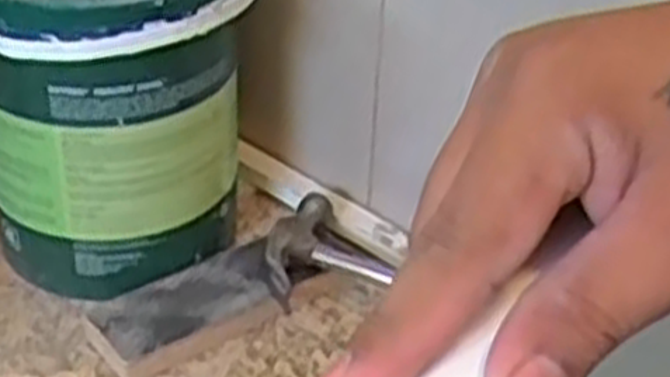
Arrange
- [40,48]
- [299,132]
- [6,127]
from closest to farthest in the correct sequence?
[40,48] < [6,127] < [299,132]

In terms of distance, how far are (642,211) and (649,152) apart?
0.013 metres

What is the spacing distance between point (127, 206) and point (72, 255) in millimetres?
55

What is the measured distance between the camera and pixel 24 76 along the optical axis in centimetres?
67.3

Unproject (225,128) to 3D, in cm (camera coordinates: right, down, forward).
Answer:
(-7.1, -3.9, 72.7)

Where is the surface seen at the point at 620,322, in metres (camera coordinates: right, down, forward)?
(0.063, 0.029, 0.240)

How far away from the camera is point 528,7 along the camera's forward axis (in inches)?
25.32

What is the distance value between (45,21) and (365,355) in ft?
1.422

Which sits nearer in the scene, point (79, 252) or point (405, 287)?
point (405, 287)

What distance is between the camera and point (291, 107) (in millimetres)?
812

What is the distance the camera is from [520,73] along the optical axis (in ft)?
0.791

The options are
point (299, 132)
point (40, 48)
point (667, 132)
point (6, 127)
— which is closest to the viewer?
point (667, 132)

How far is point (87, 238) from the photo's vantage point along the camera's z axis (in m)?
0.710

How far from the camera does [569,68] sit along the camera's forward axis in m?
0.236

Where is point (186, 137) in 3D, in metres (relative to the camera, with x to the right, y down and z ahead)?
(-0.092, -0.032, 0.691)

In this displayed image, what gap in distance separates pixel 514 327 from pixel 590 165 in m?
0.040

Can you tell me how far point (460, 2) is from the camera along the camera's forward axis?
0.669 m

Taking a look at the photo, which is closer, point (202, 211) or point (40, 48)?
point (40, 48)

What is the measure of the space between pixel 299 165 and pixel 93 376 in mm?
230

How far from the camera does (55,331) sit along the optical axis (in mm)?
719

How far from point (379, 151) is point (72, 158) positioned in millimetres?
216

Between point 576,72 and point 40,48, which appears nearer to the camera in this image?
point 576,72

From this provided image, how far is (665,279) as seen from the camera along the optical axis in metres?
0.235
